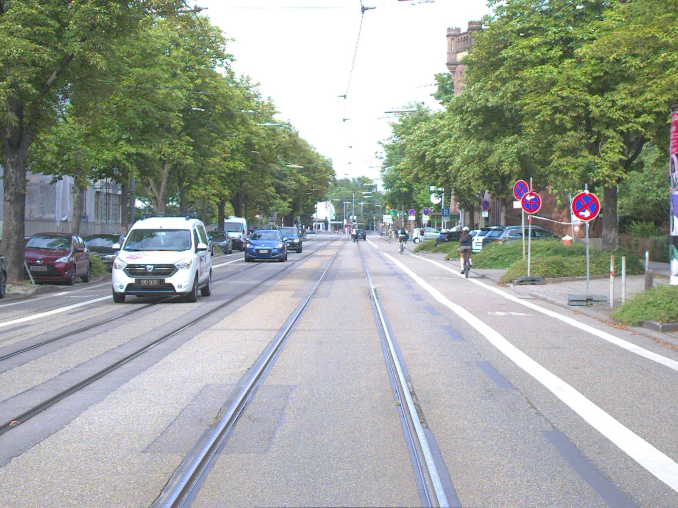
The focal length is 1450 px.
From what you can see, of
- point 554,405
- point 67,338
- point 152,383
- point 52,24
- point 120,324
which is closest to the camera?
point 554,405

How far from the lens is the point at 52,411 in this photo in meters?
12.2

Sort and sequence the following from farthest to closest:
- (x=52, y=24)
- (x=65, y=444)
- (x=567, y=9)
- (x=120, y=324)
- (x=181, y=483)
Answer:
(x=567, y=9) → (x=52, y=24) → (x=120, y=324) → (x=65, y=444) → (x=181, y=483)

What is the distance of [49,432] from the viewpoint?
34.8ft

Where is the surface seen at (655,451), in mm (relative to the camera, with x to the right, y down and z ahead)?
(2224, 1374, 10177)

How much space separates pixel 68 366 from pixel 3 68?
18484mm

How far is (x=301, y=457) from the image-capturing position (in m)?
9.56

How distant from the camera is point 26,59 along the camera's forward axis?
32221mm

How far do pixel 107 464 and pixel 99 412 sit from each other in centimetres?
263

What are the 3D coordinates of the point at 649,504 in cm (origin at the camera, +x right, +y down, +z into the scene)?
(175, 140, 816)

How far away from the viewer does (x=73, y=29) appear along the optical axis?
1490 inches

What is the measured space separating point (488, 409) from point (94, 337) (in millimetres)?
8896

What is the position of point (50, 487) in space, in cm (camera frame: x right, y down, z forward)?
(-167, 134, 840)

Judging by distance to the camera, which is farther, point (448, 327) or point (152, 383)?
point (448, 327)

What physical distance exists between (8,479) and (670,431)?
5171mm

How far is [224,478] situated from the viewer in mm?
8839

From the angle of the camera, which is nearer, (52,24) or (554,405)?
(554,405)

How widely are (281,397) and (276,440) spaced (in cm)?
266

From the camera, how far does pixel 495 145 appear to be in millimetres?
69394

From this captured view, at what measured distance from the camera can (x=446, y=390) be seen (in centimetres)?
1357

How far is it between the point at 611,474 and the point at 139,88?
129ft

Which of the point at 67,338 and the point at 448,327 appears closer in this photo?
the point at 67,338

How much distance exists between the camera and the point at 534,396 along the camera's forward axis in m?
13.4
